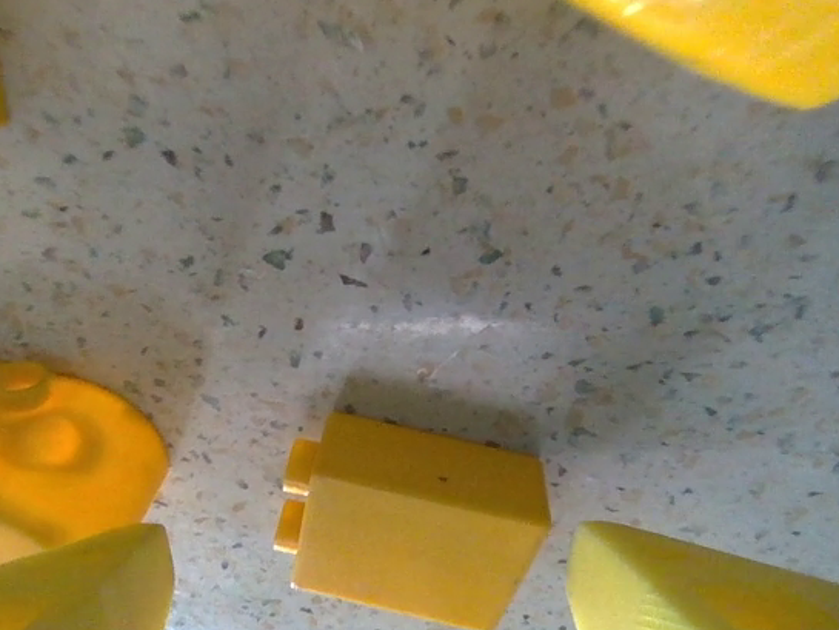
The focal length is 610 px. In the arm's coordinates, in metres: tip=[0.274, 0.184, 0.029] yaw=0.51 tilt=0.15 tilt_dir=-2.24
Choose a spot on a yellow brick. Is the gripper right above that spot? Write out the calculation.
Yellow brick: at (419, 522)
Going straight down, the gripper lands at: (373, 524)
Offset right in the image ≈ 0.008 m
Offset up in the image ≈ 0.001 m
Image right, in the arm's axes = (cos(yaw), sin(yaw)) = (cos(0.51), sin(0.51)) = (0.873, 0.488)
Image up, in the arm's axes = (-sin(yaw), cos(yaw)) = (-0.488, 0.873)
Move = offset right * image right + offset up * image up = 0.008 * (0.873, 0.488) + 0.001 * (-0.488, 0.873) = (0.006, 0.005) m
New position = tip + move = (0.274, 0.184) + (0.006, 0.005) = (0.280, 0.189) m
Distance to move = sqrt(0.006^2 + 0.005^2) = 0.008 m
Lined up (within 0.02 m)? 0.008 < 0.02, so yes
